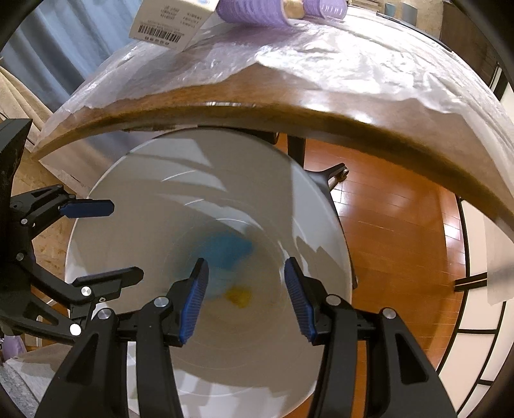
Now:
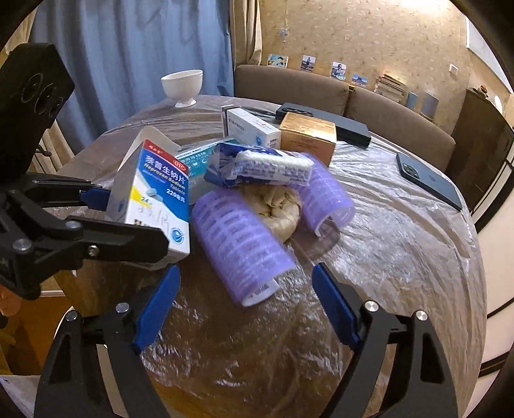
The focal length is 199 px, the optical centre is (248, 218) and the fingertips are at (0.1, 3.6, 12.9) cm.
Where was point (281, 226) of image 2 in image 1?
[292, 2]
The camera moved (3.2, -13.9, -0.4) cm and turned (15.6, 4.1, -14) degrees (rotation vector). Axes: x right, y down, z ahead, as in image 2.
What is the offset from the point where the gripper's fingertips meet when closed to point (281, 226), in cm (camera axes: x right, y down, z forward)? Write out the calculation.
Match in image 1: (292, 2)
Lens distortion: too large to triangulate
Depth ≈ 13.7 cm
Right of the camera = (x − centre x) × depth ÷ focal length = (281 − 248) × 13.7 ÷ 199 = 2.3 cm
Down from the camera = (y − centre y) × depth ÷ focal length = (226 − 218) × 13.7 ÷ 199 = 0.6 cm
Offset = (right, down, depth) − fingertips = (2.3, 0.6, 13.7) − (0.1, 3.6, 12.9) = (2.2, -3.0, 0.8) cm
Between the fingers? no
